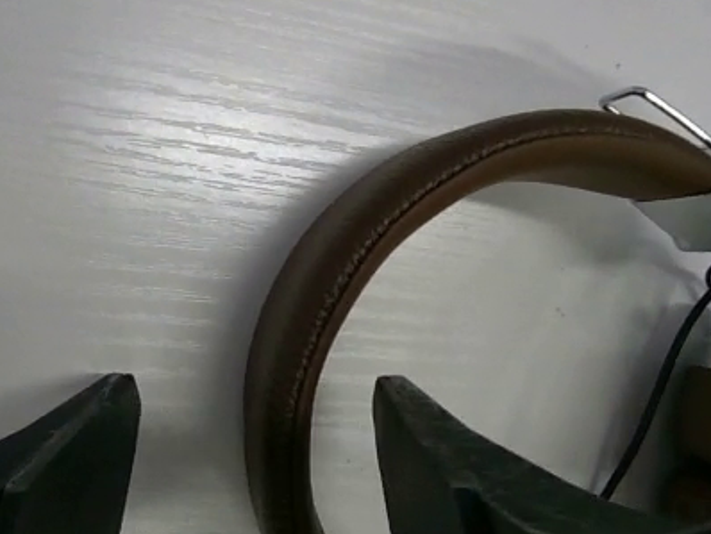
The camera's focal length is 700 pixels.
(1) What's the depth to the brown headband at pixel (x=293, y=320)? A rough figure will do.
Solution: 5 in
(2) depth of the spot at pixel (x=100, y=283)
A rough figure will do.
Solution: 6 in
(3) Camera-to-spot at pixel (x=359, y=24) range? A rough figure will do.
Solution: 7 in
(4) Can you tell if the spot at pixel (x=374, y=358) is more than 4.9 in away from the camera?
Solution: Yes
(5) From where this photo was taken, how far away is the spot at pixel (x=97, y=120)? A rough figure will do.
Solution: 6 in
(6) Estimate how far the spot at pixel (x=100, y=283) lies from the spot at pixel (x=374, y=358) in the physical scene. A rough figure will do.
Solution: 3 in
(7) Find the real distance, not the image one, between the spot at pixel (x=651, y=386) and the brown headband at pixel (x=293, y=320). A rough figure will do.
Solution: 5 in
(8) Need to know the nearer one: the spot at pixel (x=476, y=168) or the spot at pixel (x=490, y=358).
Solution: The spot at pixel (x=476, y=168)
